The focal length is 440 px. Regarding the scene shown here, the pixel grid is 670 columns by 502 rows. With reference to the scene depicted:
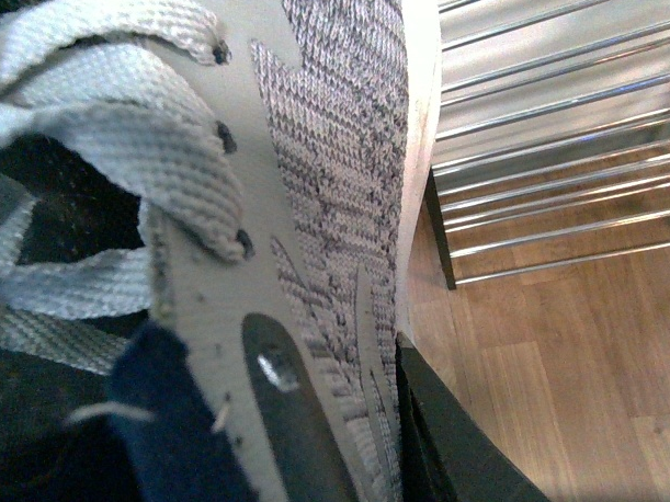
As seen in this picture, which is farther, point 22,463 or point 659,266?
point 659,266

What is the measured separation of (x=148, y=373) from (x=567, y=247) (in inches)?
31.11

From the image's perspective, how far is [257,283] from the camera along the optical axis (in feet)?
0.199

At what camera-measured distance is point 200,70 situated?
6.3 centimetres

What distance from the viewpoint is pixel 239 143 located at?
0.210 feet

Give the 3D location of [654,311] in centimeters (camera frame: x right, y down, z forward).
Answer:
(48.4, 9.2, 66.2)

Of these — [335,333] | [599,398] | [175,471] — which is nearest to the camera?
[175,471]

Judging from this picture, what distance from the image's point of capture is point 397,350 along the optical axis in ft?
0.277

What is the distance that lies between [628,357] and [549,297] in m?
0.136

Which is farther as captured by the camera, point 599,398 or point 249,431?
point 599,398

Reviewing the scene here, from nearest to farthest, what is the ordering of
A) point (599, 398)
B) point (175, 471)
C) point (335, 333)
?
point (175, 471) < point (335, 333) < point (599, 398)

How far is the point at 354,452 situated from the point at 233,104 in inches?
2.14

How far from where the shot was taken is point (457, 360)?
710 mm

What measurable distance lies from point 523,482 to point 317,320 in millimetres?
37

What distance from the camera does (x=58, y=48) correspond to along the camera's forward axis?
2.35 inches

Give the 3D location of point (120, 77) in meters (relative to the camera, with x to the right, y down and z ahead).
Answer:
(-0.028, -0.022, 0.056)

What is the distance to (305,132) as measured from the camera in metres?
0.073

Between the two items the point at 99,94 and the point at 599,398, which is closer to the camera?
the point at 99,94

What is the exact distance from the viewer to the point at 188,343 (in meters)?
0.048

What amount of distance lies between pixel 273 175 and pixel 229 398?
3.4cm

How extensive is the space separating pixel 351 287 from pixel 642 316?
2.479 feet

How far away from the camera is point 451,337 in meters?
0.725

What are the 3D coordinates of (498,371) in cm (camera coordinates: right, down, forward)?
(25.7, 18.9, 68.8)
